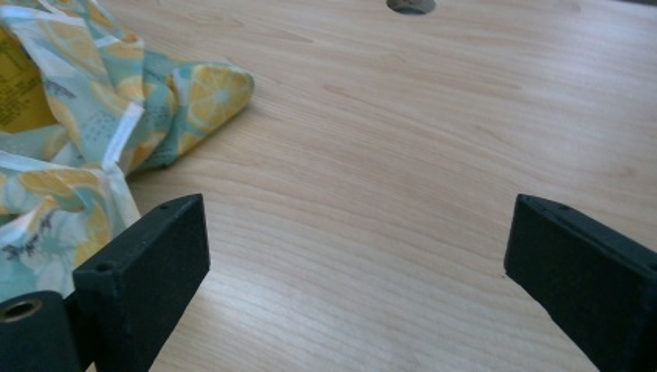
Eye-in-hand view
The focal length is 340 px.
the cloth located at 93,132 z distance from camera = 18.0 centimeters
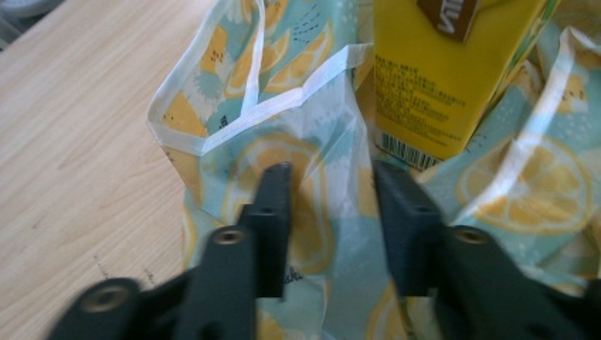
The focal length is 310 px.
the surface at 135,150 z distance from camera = 20.5 centimeters
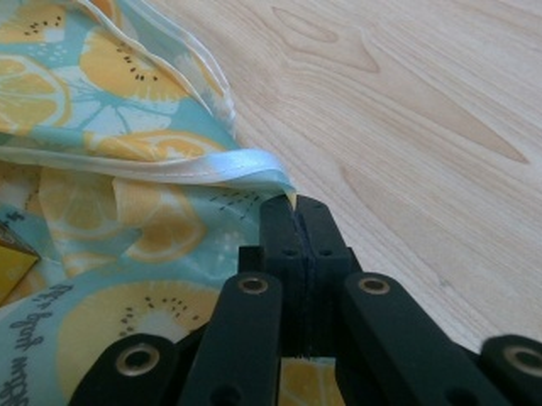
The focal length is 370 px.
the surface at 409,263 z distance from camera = 13.9 centimeters
